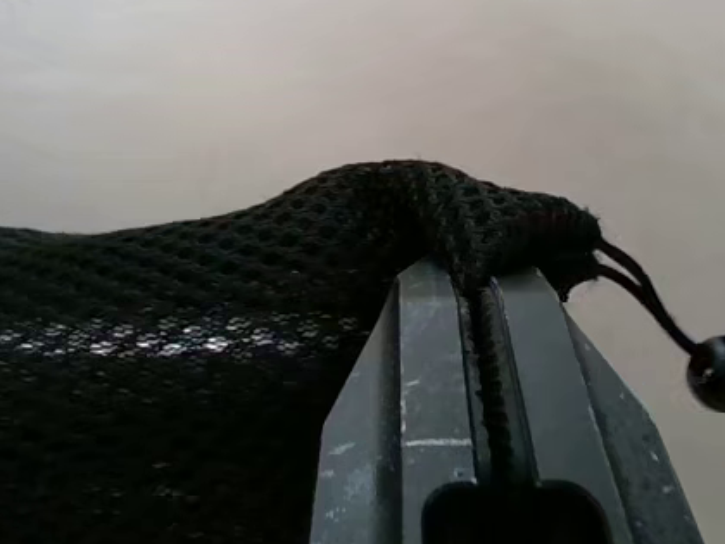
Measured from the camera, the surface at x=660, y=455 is 6 centimeters away.
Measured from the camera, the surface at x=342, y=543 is 5 centimeters away.
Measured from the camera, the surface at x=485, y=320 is 7 centimeters away.
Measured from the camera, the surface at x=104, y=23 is 20 centimeters away.
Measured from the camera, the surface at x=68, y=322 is 10 centimeters away.
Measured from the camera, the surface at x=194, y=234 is 10 centimeters away.
